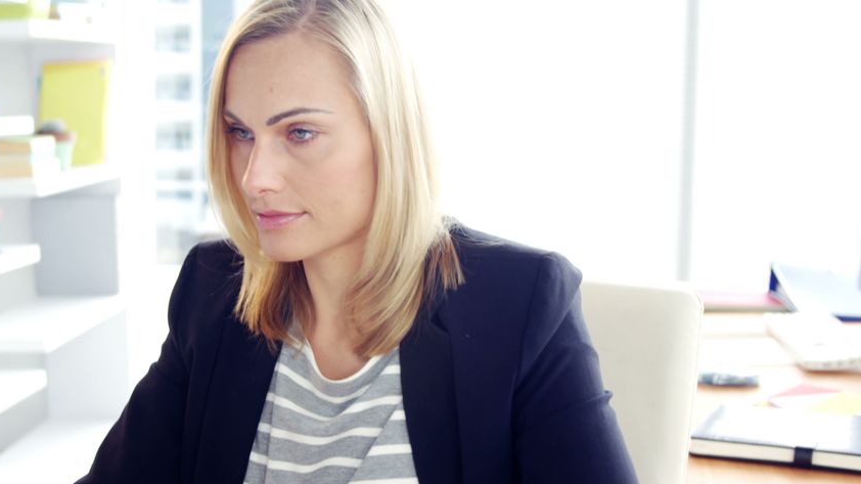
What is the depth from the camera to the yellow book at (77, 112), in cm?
261.7
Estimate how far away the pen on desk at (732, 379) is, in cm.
186.5
